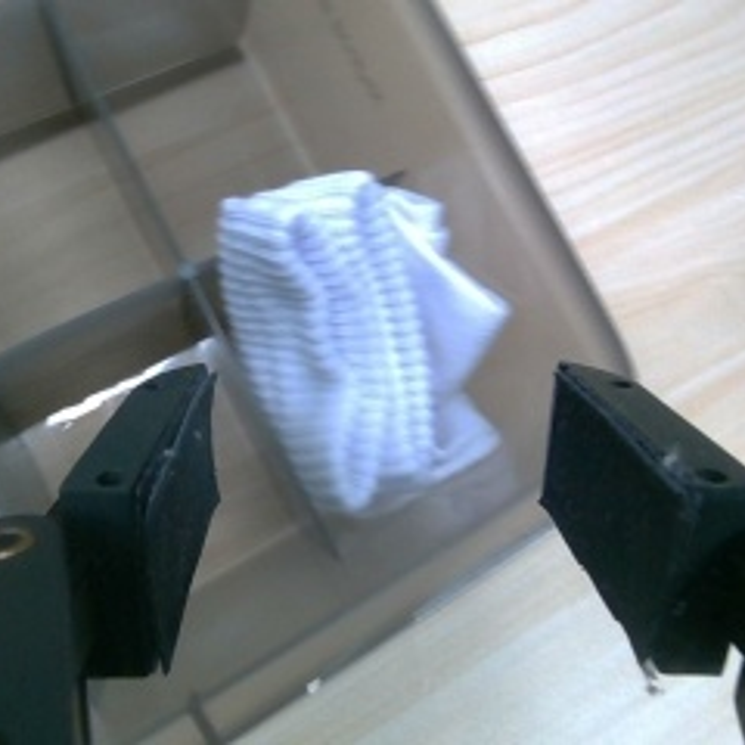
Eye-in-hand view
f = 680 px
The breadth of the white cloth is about 5.2cm.
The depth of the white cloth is 13.9cm.
